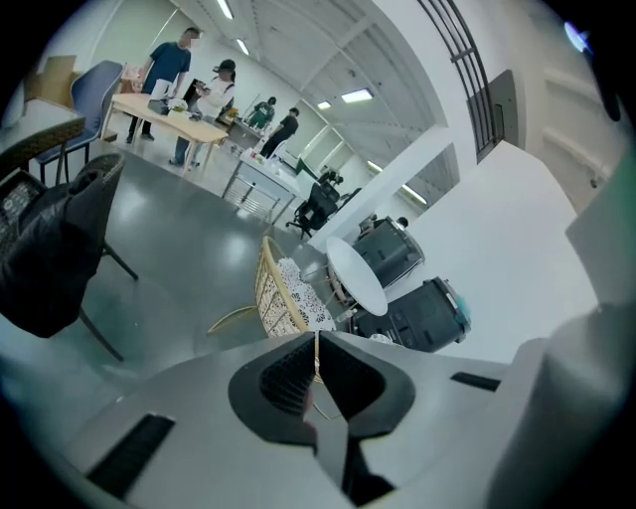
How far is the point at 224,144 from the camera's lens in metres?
2.978

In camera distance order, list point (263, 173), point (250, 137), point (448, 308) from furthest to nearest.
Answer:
1. point (250, 137)
2. point (263, 173)
3. point (448, 308)

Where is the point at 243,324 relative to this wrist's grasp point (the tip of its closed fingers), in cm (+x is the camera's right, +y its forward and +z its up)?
(-44.4, 67.6, -35.7)

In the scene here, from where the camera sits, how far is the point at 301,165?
4.934 metres

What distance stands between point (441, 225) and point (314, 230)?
6.583 ft

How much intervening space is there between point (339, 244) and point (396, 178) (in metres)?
1.317

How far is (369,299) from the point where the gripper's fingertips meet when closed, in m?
0.657

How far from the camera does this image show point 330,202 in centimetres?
214.3

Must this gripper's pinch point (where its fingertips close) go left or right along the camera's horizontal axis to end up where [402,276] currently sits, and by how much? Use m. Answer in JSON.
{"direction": "right", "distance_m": 1.017}

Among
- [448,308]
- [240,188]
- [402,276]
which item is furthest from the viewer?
[240,188]

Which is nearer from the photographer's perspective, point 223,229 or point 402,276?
point 223,229

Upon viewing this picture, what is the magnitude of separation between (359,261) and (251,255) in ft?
2.821

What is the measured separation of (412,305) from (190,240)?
191.1 cm

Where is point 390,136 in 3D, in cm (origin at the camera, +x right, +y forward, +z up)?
(176.6, 291.3, 291.1)

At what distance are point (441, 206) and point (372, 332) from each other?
209.1cm

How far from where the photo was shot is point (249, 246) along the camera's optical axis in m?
1.254

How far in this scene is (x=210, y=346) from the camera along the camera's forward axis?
577mm

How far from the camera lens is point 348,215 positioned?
189.8cm

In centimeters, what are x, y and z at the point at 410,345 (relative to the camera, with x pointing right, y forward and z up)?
(82.5, 109.1, -80.5)

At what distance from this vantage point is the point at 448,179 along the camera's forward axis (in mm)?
2197

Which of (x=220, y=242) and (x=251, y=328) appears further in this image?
(x=220, y=242)

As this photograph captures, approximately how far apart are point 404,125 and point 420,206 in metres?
2.419

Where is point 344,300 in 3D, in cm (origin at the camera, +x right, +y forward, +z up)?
(32.2, 178.2, -56.2)

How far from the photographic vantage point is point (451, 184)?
7.263 ft

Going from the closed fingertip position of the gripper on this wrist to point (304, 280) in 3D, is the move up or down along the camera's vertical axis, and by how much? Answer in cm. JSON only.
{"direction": "down", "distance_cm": 6.8}

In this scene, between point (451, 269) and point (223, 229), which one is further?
point (451, 269)

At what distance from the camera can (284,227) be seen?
8.358 ft
